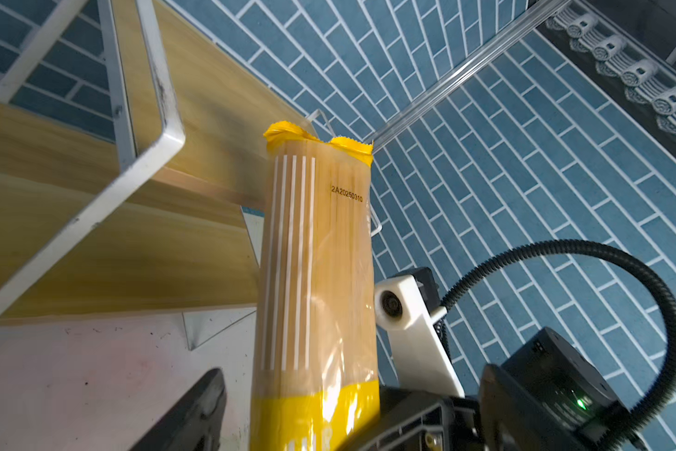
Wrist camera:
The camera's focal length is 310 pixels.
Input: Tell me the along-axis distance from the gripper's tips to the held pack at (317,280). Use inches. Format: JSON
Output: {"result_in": 2.8}
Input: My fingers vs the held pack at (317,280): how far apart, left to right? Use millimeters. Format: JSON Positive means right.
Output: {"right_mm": -16}
